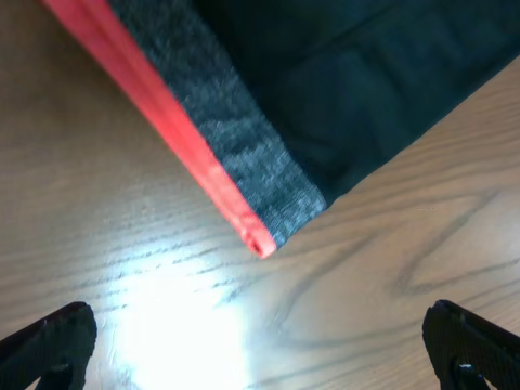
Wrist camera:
How far left/right must the TCP travel to sit in line with the red strip?
[a] left by 7.8cm [b] right by 7.8cm
[a]
the black fabric @ (359, 68) relative to the jaws, all three axes please
[a] right by 5.9cm / down by 4.8cm / forward by 15.4cm [b] right by 5.9cm / up by 4.8cm / forward by 15.4cm [c] left by 5.9cm / down by 4.8cm / forward by 15.4cm [d] left by 5.9cm / up by 4.8cm / forward by 15.4cm
[b]
Determine the axial distance between the fingertips and the red strip.
[a] 10.7cm [b] 5.5cm
[a]
Up or down, and how much, to bring the fingers in line with the red strip in the wrist camera picture?
[a] up by 7.4cm [b] down by 7.4cm
[a]
